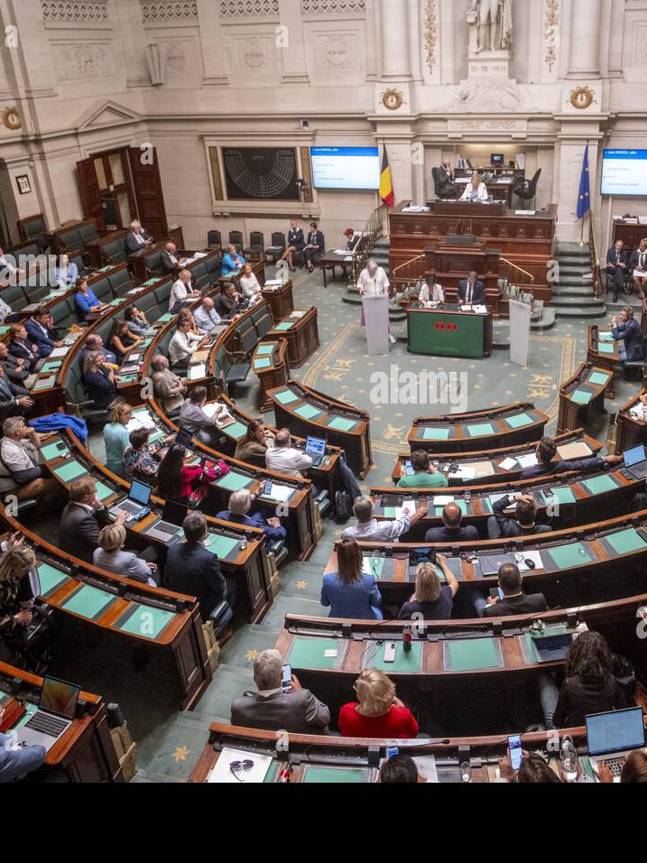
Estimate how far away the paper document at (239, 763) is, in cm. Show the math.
Edges: (212, 766), (273, 766)
True size ≈ 36.2 cm
Apparent size = 273 - 212 = 61 px
Focal length ≈ 690 px
Depth = focal length * true size / apparent size = 690 * 36.2 / 61 = 409.5 cm
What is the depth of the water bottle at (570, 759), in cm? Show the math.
Edges: (567, 735), (571, 782)
True size ≈ 27.2 cm
Apparent size = sqrt((571 - 567)^2 + (782 - 735)^2) = 47 px
Depth = focal length * true size / apparent size = 690 * 27.2 / 47 = 399.3 cm
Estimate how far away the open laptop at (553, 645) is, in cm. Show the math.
Edges: (530, 639), (572, 635)
True size ≈ 30.4 cm
Apparent size = sqrt((572 - 530)^2 + (639 - 635)^2) = 42 px
Depth = focal length * true size / apparent size = 690 * 30.4 / 42 = 499.4 cm
